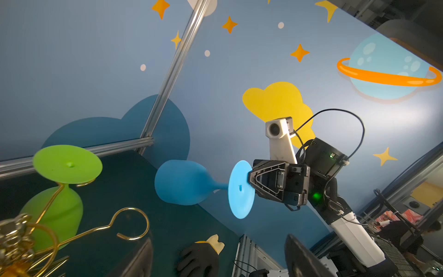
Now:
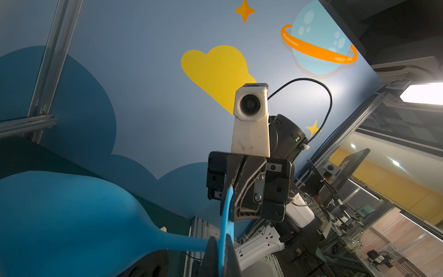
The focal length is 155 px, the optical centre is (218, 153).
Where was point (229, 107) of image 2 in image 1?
hidden
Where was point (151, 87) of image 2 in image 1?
[217, 117]
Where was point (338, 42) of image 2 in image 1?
[411, 66]
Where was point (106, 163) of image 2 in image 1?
hidden
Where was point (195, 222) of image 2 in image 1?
[243, 240]
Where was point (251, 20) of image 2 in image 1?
[305, 60]
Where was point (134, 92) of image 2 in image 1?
[205, 121]
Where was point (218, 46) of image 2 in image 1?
[274, 82]
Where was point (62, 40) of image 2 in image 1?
[167, 89]
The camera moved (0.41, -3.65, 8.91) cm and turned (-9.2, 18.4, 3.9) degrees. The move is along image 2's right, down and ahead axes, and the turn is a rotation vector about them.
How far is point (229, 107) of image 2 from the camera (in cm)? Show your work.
Same point in image 1: hidden, so can't triangulate
Depth by eye ≈ 61.3 cm
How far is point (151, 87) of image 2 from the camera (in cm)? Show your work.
Same point in image 1: (217, 117)
Lens distortion: small
Without the rotation = (217, 117) rotated by (9.2, -18.4, -3.9) degrees = (160, 88)
Disparity in x = 160 - 151 = 9 px, too small to triangulate
Depth by eye ≈ 56.9 cm
